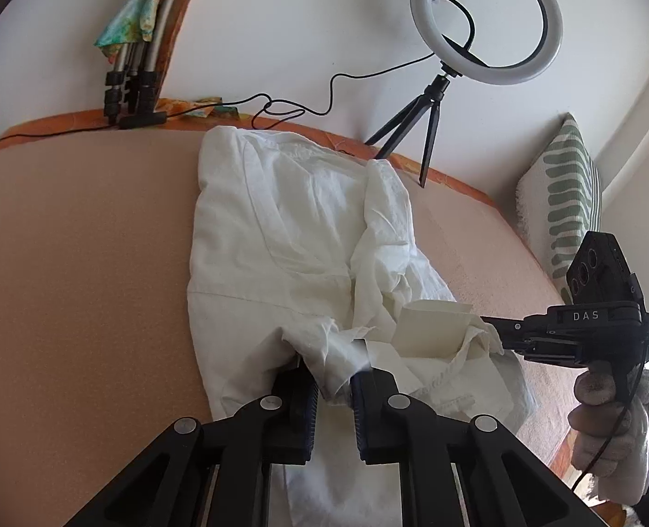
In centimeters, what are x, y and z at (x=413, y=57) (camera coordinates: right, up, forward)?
(15.2, 36.5, 38.1)

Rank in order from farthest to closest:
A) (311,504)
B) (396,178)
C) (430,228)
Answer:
(430,228)
(396,178)
(311,504)

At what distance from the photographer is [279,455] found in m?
0.063

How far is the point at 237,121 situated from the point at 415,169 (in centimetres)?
36.7

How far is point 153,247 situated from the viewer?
18.8cm

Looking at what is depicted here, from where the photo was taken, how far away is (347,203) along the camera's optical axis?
0.972 feet

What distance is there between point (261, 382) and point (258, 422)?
0.026 meters

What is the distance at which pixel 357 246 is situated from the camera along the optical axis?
10.42 inches

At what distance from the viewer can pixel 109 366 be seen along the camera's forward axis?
0.404ft

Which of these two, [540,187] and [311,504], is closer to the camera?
[311,504]

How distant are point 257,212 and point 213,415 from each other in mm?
150

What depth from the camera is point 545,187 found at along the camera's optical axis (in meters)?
0.615

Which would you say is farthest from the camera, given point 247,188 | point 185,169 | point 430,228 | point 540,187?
point 540,187

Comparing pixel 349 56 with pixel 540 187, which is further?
pixel 540 187

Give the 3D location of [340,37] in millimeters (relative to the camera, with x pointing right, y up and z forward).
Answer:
(21, 350, 335)

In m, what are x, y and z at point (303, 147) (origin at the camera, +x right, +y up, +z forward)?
(-0.027, 0.148, 0.339)

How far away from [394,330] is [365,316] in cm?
2.0

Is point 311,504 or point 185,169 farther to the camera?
point 185,169

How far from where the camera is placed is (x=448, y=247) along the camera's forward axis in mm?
371

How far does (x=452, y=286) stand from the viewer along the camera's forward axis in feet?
1.023

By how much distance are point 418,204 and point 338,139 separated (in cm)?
18.4

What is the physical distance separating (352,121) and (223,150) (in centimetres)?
31.3

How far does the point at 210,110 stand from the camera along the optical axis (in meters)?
0.344
